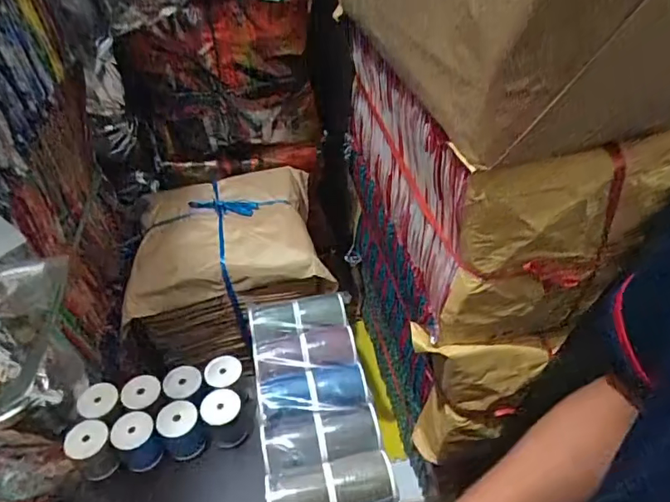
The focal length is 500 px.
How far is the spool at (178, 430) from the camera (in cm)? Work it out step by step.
Endpoints: (171, 401), (190, 459)
Actual size ≈ 8.6 cm
Apparent size = √((190 − 171)² + (459 − 401)²) = 61 px
Depth = focal length × actual size / apparent size = 500 × 8.6 / 61 = 70.5 cm
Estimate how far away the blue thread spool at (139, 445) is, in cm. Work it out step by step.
Endpoints: (136, 411), (136, 472)
Actual size ≈ 8.5 cm
Apparent size = 472 − 411 = 61 px
Depth = focal length × actual size / apparent size = 500 × 8.5 / 61 = 69.7 cm
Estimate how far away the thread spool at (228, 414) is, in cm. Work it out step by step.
Endpoints: (212, 390), (239, 445)
Actual size ≈ 8.8 cm
Apparent size = √((239 − 212)² + (445 − 390)²) = 61 px
Depth = focal length × actual size / apparent size = 500 × 8.8 / 61 = 72.1 cm
